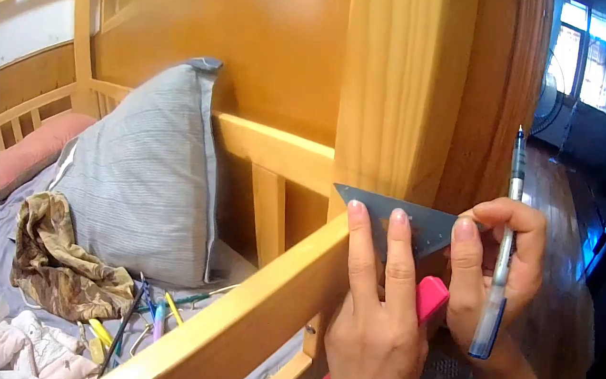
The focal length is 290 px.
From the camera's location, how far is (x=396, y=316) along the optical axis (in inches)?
6.36

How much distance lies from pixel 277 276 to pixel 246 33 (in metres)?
0.432

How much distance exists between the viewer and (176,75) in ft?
1.475

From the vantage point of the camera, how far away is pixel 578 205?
1.652 m

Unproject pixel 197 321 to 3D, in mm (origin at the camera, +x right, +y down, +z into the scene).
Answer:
(-57, 68, 136)

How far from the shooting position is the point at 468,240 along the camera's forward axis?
16.3cm

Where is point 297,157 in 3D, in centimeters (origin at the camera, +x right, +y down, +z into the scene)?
(-0.8, -4.2, 38.6)

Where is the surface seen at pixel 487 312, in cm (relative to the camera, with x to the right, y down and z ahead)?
(11.1, 7.3, 14.1)

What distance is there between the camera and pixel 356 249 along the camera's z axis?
19.3cm

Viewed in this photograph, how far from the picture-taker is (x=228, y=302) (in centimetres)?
14.9

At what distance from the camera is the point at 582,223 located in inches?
56.76

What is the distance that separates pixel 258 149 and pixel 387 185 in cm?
25.7

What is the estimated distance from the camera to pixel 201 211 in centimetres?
46.5

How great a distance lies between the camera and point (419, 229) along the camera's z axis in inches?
7.68
